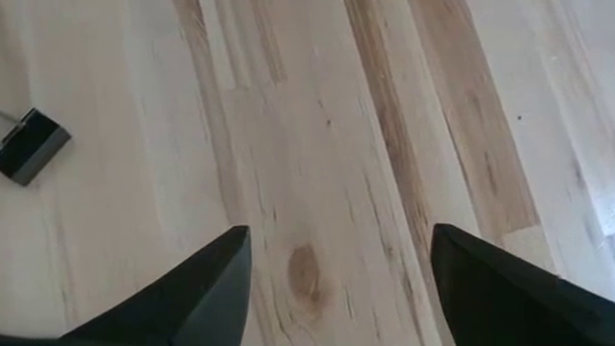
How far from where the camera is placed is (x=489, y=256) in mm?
85

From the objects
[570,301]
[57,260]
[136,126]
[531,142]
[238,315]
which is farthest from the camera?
[531,142]

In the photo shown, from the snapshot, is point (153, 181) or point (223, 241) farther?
point (153, 181)

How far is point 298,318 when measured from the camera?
22.7 centimetres

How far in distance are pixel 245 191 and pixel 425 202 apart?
104 millimetres

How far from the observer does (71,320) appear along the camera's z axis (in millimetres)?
203

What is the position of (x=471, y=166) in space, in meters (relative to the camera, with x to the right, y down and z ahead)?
(0.100, -0.004, 0.269)

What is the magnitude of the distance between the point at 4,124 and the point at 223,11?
12.7 centimetres

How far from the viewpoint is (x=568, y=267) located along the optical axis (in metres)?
0.271

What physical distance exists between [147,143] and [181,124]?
0.066 ft

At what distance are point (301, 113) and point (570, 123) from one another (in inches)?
7.27

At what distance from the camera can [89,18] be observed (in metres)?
0.233

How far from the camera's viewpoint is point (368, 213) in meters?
0.248

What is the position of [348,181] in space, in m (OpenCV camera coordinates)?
(0.023, 0.005, 0.249)

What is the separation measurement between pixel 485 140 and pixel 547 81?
7.0 cm

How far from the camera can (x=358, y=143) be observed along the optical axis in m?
0.255

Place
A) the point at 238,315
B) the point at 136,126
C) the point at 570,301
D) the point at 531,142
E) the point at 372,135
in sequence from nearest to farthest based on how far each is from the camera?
1. the point at 570,301
2. the point at 238,315
3. the point at 136,126
4. the point at 372,135
5. the point at 531,142

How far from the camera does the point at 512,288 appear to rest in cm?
7.2

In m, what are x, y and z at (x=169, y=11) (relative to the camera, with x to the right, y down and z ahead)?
(-0.077, -0.090, 0.244)

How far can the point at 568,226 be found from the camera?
277 mm

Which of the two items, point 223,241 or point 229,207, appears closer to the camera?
point 223,241

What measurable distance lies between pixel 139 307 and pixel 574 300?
6.6 centimetres

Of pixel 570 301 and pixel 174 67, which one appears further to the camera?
pixel 174 67
